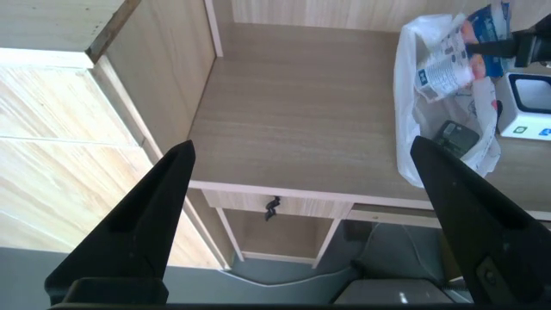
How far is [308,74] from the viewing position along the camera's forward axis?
0.617 metres

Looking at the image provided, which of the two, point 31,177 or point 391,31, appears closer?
point 31,177

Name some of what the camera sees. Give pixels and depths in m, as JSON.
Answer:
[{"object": "bag", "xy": [413, 112], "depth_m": 0.460}]

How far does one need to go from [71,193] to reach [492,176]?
2.455 feet

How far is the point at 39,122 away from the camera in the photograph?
350 mm

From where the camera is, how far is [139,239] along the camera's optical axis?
0.275 ft

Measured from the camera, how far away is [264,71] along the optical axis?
2.035 ft

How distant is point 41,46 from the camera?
0.260m

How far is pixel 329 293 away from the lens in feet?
3.282

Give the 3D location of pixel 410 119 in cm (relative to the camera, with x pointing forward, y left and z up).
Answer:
(44.3, -21.0, 6.5)

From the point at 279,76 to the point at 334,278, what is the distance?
75.5 cm

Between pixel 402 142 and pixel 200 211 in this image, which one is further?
pixel 200 211

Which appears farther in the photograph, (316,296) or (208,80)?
(316,296)

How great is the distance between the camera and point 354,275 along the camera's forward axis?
3.388ft

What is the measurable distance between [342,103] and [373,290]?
2.429 feet

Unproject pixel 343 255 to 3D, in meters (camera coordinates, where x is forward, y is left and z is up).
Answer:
(1.071, -0.256, -0.349)

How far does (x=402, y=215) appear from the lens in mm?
550

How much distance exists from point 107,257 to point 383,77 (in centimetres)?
64.0
